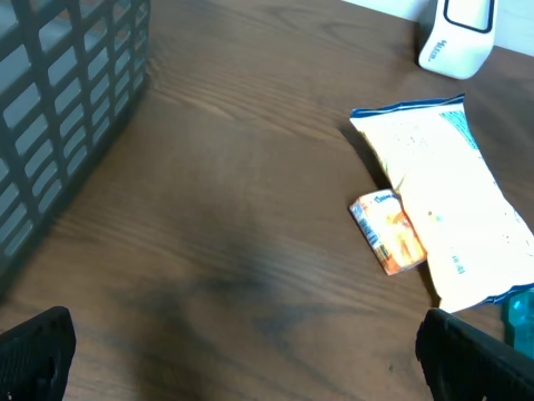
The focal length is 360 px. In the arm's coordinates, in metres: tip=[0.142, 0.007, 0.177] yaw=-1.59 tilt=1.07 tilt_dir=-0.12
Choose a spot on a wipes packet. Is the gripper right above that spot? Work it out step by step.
Wipes packet: at (490, 261)
Spot straight below the gripper: below the image
Gap right in the image ≈ 0.250 m
Gap up in the image ≈ 0.111 m
Image right, in the arm's axes = (cos(yaw), sin(yaw)) = (cos(-1.59), sin(-1.59)) = (-0.019, -1.000)
Image up, in the arm's axes = (-sin(yaw), cos(yaw)) = (1.000, -0.019)
Move = gap right × image right + gap up × image up = 0.250 × (-0.019, -1.000) + 0.111 × (1.000, -0.019) = (0.106, -0.252) m
Goal = tip + move = (0.142, 0.007) + (0.106, -0.252) = (0.248, -0.245) m
Length of the move = √(0.106² + (-0.252)²) = 0.273 m
Lined up (within 0.02 m)? 0.273 ≥ 0.02, so no
